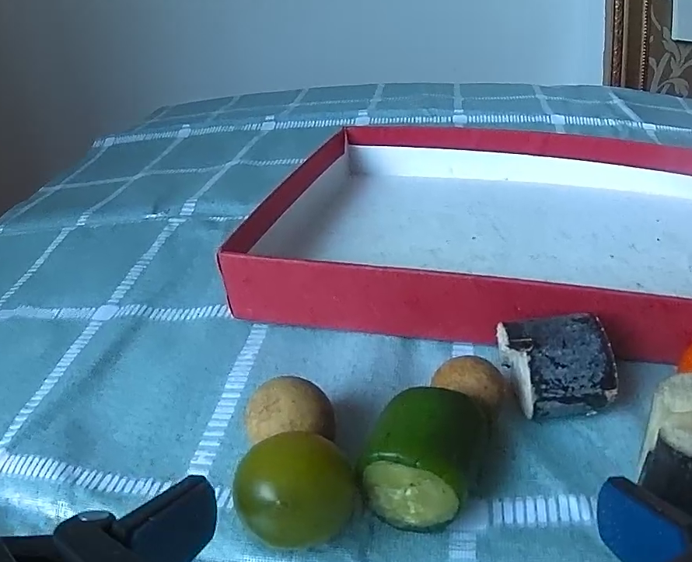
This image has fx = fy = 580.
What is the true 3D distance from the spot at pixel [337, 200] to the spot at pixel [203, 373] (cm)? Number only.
16.4
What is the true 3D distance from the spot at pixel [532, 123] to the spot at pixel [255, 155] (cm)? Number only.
24.6
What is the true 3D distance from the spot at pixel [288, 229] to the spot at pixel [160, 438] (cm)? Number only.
14.0
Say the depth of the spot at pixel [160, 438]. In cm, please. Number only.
20.1
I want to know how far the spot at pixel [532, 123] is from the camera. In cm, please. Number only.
49.5
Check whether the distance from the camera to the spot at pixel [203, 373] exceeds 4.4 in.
Yes
